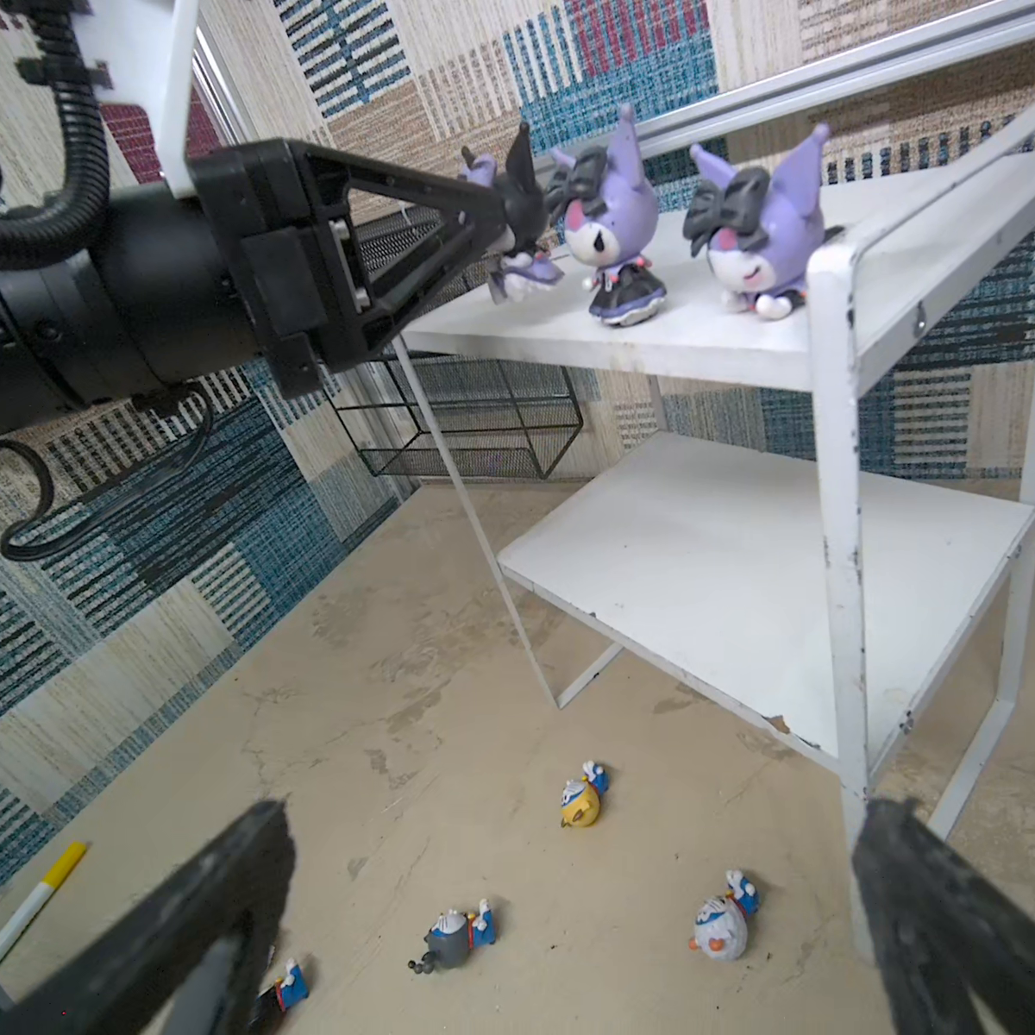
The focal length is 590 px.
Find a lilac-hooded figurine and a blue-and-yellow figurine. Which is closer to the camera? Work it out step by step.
Lilac-hooded figurine: pixel (755, 213), depth ~ 16.4 cm
Blue-and-yellow figurine: pixel (582, 792), depth ~ 42.7 cm
Compare the depths: 16.4 < 42.7
Closer: lilac-hooded figurine
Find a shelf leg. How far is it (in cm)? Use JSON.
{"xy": [410, 375], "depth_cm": 36.8}
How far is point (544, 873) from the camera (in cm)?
41.7
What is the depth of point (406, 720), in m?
0.577
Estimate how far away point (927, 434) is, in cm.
64.2
